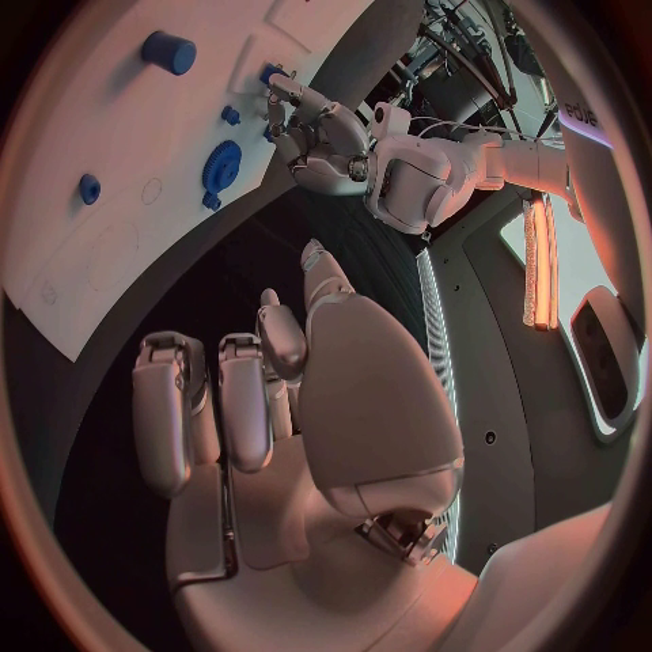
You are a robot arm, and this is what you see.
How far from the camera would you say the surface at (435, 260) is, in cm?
Its depth is about 236.3 cm.
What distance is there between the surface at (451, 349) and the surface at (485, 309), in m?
It's about 0.511 m.
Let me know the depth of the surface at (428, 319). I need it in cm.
Somewhere near 200.2 cm.
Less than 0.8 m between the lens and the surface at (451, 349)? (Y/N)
N.
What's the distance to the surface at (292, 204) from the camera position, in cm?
100.8 cm.
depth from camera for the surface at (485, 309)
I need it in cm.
141.8 cm from the camera.
